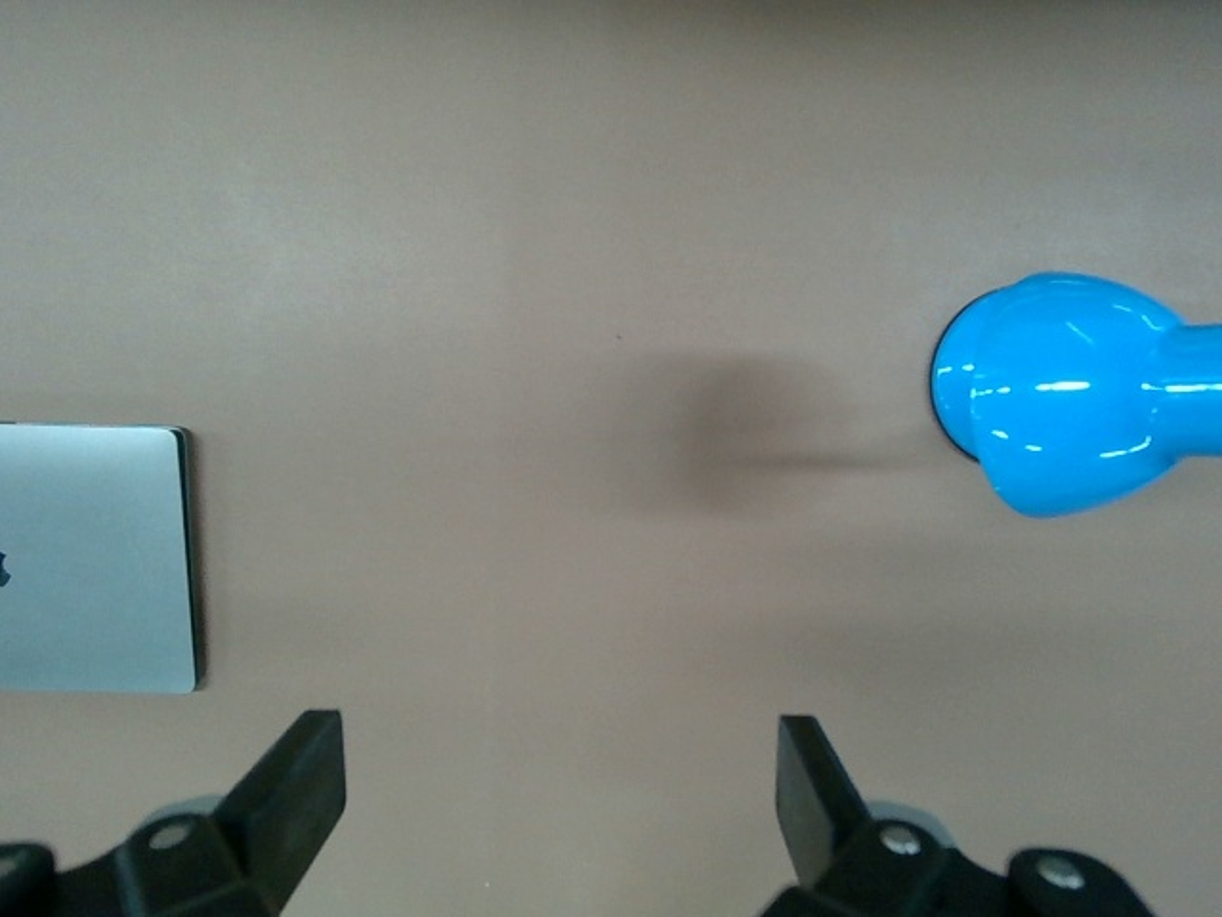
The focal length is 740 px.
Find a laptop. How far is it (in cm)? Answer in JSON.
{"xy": [100, 616], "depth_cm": 57.2}
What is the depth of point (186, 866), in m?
0.098
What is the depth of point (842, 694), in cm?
59.7
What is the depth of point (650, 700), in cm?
59.5
